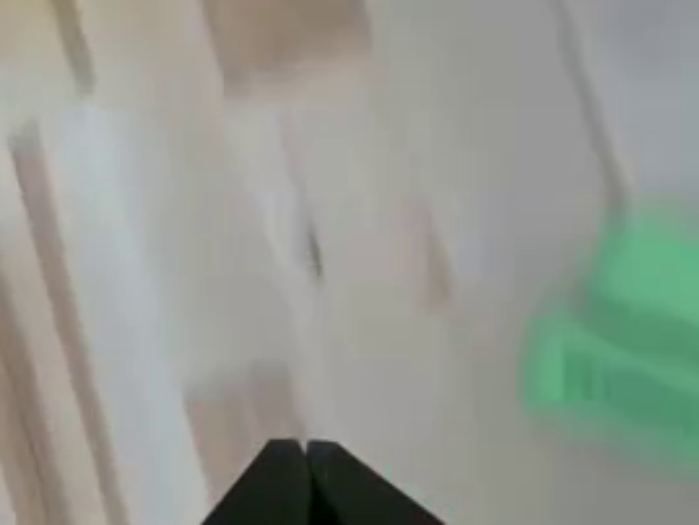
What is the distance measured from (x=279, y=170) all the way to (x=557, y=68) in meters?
0.076

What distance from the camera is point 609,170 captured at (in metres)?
0.201

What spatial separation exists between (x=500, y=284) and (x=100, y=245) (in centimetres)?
12.8

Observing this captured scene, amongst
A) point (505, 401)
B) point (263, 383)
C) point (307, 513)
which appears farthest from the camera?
point (263, 383)

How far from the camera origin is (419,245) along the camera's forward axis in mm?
220

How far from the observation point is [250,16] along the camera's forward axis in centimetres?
24.0

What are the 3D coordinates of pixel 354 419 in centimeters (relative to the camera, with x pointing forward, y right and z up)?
(22.8, 0.1, -4.3)

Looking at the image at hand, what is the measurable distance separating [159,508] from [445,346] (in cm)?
10.8

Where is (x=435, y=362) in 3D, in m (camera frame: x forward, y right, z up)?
(0.218, 0.021, -0.026)

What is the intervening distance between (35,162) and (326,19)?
113 mm

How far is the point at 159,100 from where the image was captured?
9.98 inches

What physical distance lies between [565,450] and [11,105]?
0.207 metres

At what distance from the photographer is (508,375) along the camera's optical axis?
21.1 centimetres

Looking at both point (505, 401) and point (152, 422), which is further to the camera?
point (152, 422)

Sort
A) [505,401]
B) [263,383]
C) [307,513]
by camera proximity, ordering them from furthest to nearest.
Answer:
1. [263,383]
2. [505,401]
3. [307,513]

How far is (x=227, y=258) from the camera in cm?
24.4

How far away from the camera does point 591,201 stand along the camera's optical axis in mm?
203

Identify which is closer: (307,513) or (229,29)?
(307,513)

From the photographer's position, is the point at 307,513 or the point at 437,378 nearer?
the point at 307,513

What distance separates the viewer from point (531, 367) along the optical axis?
198mm

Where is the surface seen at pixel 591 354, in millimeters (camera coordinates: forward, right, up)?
(193, 52, -21)

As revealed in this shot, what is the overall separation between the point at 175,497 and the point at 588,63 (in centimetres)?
16.7

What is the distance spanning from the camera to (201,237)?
0.813 feet
